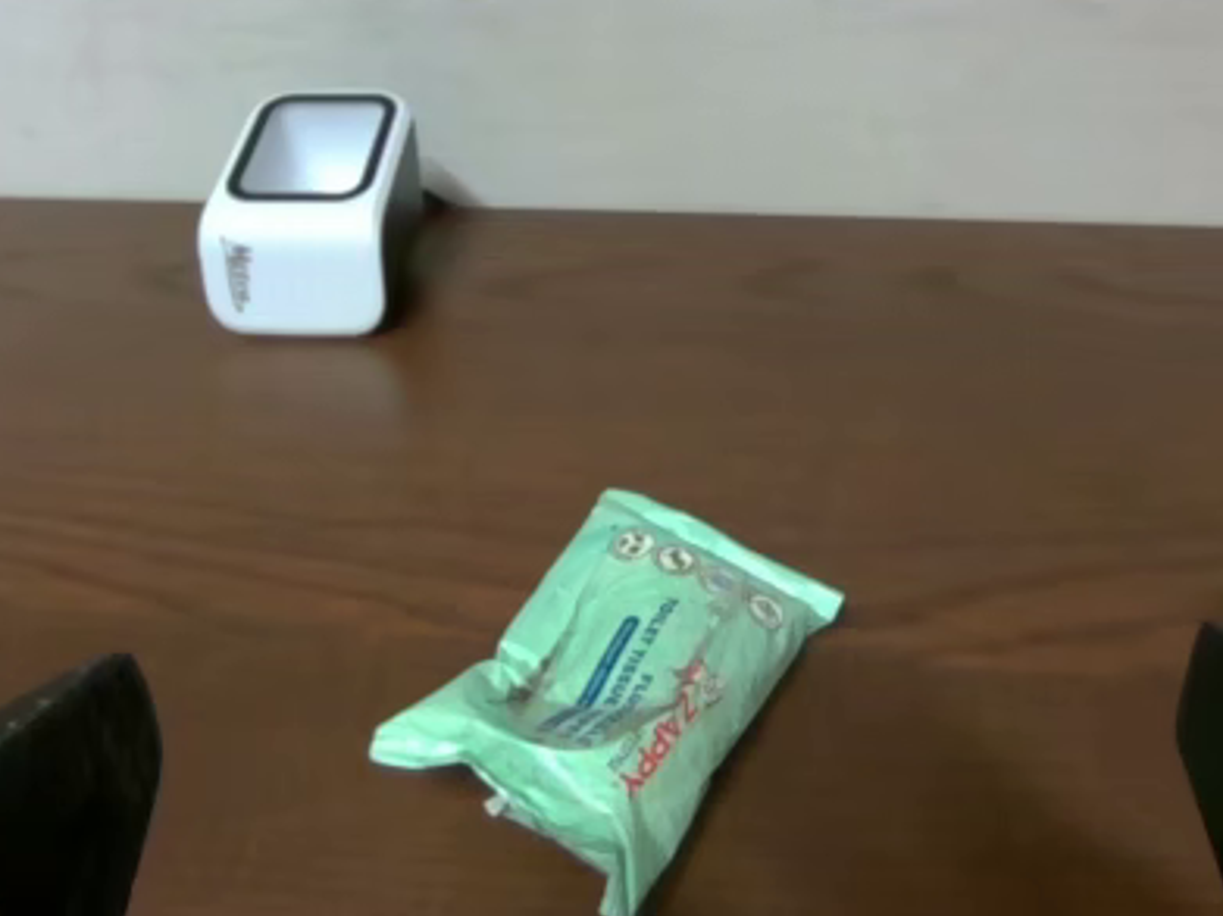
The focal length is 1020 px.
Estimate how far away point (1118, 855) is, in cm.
25.8
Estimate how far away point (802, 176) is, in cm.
59.7
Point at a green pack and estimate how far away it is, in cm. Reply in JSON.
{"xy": [598, 720], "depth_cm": 25.7}
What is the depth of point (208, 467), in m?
0.406
